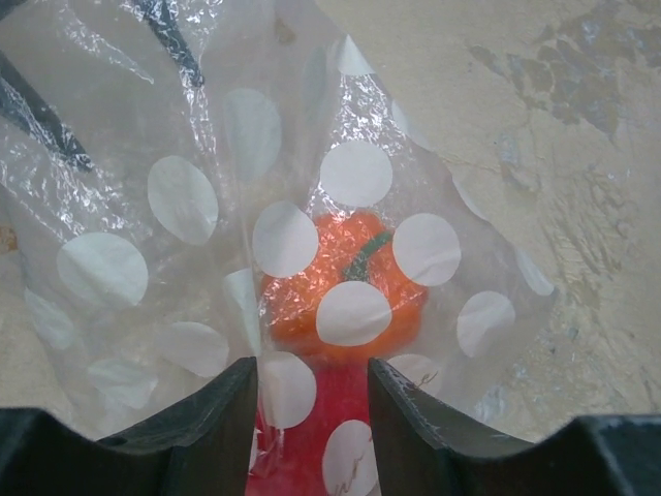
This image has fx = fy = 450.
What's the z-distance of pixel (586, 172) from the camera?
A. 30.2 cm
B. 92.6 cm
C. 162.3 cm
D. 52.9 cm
A

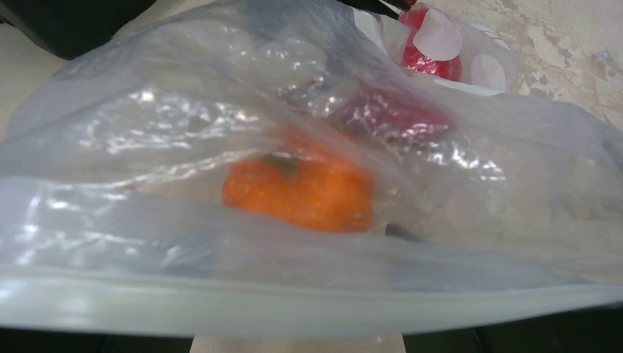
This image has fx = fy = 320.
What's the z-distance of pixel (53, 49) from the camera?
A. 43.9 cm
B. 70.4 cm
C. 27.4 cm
C

